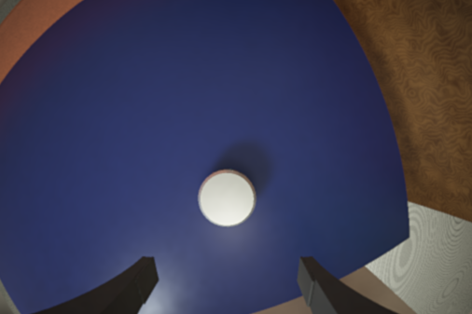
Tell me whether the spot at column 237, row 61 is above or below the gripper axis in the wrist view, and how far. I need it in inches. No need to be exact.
up: 8 in
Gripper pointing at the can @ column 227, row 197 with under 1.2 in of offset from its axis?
yep
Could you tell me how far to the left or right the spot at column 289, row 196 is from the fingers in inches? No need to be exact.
right: 3 in
